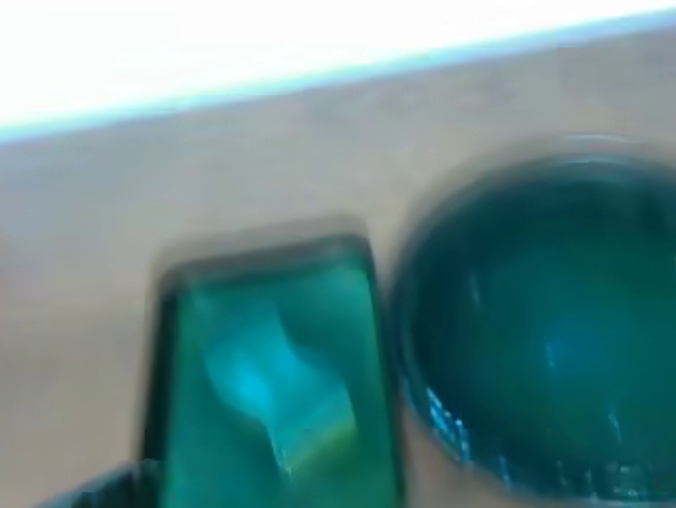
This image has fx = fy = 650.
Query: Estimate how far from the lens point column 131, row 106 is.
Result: Around 844 mm.
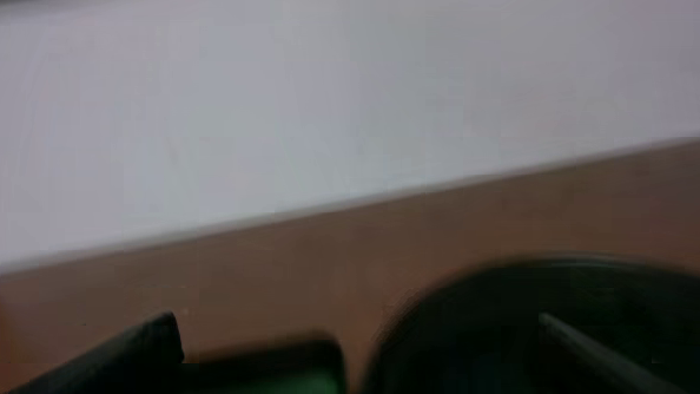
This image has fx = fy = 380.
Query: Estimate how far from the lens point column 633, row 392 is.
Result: Around 60 mm.
